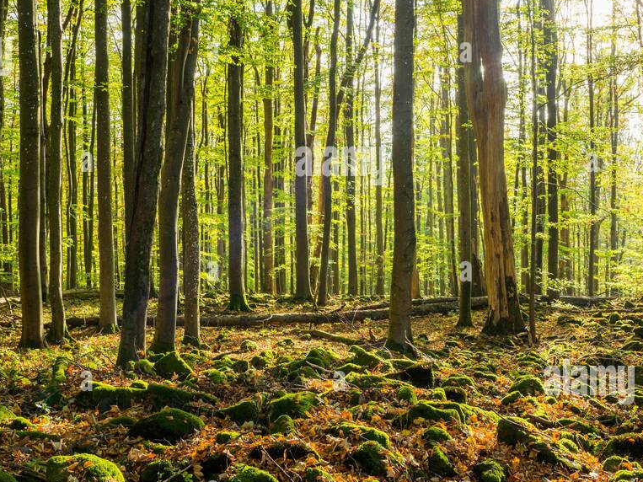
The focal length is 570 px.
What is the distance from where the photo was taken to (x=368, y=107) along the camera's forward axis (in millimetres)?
23848

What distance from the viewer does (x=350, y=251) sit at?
19.5m

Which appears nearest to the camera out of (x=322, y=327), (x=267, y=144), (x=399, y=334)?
(x=399, y=334)

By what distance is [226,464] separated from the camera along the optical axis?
14.8 ft

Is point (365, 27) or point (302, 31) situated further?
point (365, 27)

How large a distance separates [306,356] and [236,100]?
7.19 metres

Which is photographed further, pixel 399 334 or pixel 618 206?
pixel 618 206

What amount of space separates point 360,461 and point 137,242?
3.88 meters

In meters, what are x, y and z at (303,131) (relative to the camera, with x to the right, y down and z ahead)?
(-0.46, -2.97, 15.07)

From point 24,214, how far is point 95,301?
29.0 ft

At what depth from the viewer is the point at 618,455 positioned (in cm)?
530

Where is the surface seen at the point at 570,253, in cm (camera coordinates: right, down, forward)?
(812, 38, 1826)

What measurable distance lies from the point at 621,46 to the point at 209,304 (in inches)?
588

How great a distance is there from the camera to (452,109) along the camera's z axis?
48.8ft

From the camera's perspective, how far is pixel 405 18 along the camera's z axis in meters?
7.48

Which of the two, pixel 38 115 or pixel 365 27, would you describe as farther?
pixel 365 27

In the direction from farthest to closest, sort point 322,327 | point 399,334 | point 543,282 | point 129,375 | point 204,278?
point 204,278, point 543,282, point 322,327, point 399,334, point 129,375

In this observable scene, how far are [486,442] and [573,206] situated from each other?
21210 millimetres

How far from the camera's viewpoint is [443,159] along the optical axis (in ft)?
66.6

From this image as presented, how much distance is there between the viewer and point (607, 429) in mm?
6007

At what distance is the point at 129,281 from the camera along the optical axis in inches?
275

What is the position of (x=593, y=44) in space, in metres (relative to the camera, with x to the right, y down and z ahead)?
(9.84, -7.11, 19.67)

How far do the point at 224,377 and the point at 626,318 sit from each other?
376 inches
